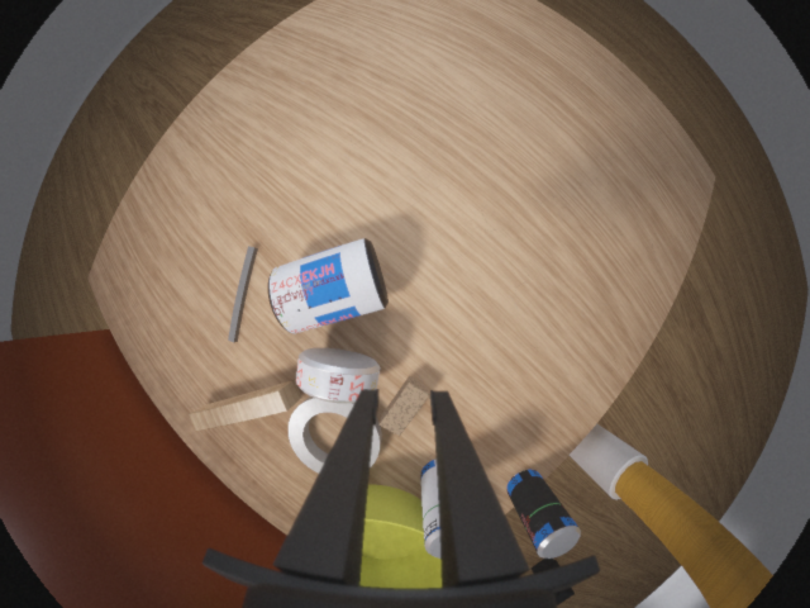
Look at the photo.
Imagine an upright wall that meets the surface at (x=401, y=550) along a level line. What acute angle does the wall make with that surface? 88 deg
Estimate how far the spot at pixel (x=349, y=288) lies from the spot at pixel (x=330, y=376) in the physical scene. 0.081 m
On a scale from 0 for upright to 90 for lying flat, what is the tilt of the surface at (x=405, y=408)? 90 deg
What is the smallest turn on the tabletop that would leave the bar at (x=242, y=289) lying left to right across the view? 75 deg
